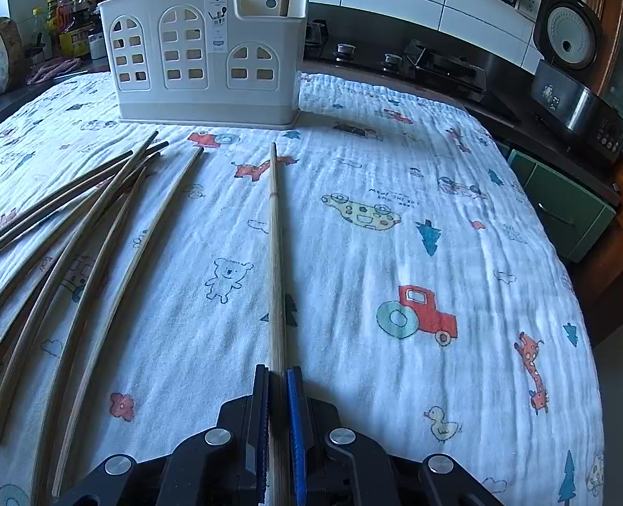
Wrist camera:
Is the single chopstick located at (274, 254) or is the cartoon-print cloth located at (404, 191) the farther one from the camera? the cartoon-print cloth
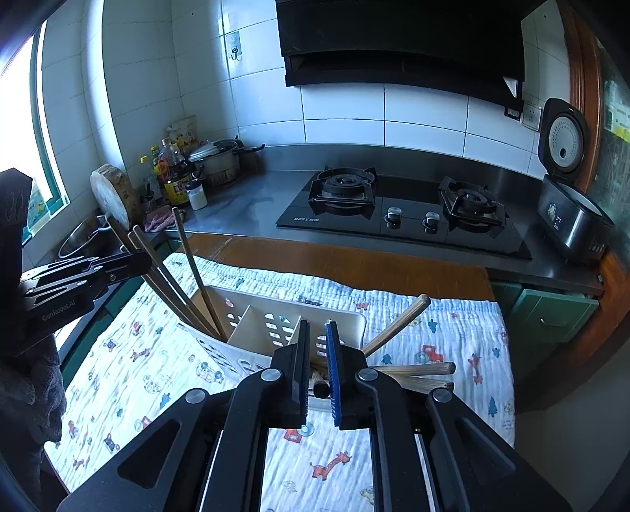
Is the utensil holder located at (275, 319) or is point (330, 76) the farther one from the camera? point (330, 76)
